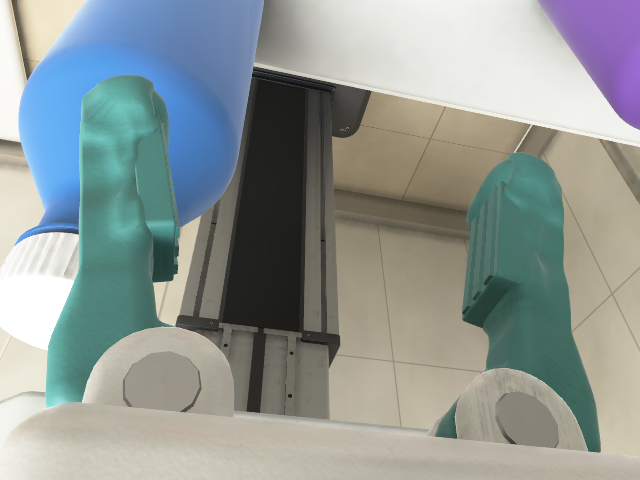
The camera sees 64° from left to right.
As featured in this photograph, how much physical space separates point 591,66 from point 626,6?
0.029 meters

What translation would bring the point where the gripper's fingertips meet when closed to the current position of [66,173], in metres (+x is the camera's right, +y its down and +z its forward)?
(-0.080, 0.000, 0.037)

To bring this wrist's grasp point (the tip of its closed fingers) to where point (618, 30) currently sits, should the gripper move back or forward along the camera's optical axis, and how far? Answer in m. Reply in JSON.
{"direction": "forward", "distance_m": 0.100}

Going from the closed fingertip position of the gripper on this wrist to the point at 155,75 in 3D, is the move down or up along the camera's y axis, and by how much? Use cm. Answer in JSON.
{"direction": "up", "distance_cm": 3.3}

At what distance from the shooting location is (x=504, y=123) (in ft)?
4.969

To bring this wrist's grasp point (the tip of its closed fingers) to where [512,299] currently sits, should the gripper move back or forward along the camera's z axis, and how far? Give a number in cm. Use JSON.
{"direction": "back", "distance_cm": 2.7}

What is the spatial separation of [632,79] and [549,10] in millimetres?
97

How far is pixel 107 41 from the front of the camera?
6.71 inches

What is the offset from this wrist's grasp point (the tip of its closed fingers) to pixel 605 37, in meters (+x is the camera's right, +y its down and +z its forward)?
(0.124, -0.069, 0.107)

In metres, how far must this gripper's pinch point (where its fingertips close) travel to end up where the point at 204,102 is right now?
0.076

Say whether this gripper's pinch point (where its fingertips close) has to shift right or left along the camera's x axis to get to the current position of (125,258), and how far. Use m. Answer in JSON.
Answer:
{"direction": "left", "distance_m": 0.032}

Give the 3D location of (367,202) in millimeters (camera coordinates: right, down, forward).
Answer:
(155, -122, 1685)

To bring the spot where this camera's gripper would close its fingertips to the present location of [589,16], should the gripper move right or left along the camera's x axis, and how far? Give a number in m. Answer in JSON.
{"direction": "right", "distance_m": 0.124}

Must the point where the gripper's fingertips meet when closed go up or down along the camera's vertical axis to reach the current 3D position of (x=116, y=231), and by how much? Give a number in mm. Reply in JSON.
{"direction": "down", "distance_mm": 19}

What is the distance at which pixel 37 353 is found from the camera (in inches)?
44.72

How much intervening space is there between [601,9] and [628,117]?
2.05 inches

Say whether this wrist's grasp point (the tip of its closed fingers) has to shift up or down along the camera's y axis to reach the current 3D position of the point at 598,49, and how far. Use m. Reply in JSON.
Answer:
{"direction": "up", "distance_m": 0.066}

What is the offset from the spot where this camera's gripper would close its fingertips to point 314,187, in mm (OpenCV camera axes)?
(-12, -73, 794)

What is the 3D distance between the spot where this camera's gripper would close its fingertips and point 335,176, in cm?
154.8

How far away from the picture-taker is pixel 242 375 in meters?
0.646
